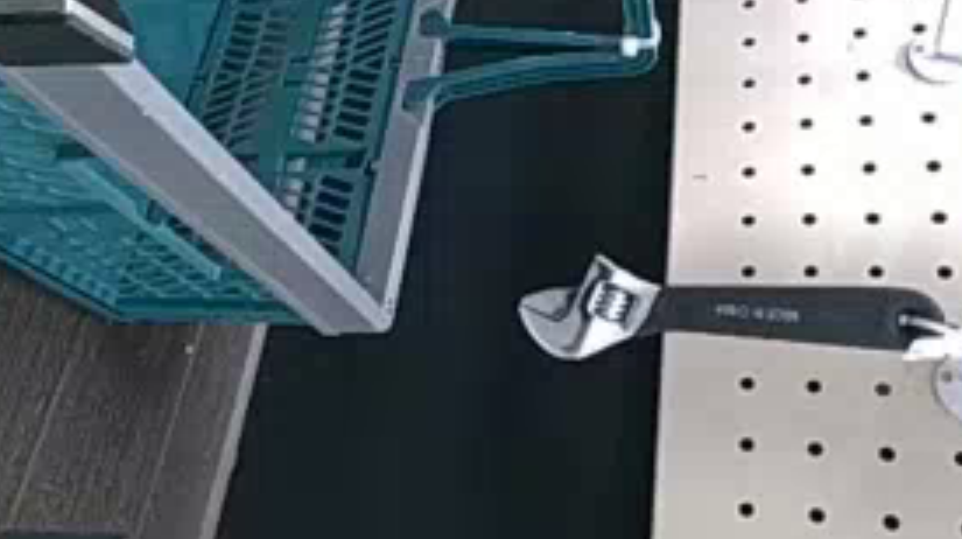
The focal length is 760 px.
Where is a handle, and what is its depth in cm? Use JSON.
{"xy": [809, 316], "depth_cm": 30.8}
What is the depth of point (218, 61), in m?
0.483
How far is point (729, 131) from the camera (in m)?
0.429
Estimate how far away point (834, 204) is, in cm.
39.3
